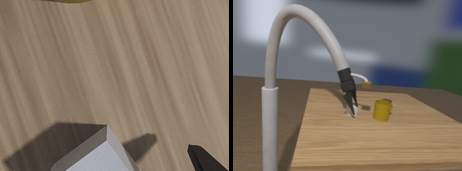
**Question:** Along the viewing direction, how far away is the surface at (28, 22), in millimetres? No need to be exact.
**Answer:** About 134 millimeters.

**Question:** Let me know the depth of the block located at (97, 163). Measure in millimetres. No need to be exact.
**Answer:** About 98 millimeters.

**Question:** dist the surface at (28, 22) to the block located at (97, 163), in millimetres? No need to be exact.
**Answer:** About 90 millimeters.

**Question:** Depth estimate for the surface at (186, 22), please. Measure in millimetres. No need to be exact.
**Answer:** About 137 millimeters.

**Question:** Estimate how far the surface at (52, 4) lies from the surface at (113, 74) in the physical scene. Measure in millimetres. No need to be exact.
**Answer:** About 54 millimeters.

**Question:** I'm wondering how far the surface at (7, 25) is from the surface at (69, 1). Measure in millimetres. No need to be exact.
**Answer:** About 39 millimeters.

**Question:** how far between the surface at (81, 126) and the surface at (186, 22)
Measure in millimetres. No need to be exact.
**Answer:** About 87 millimeters.

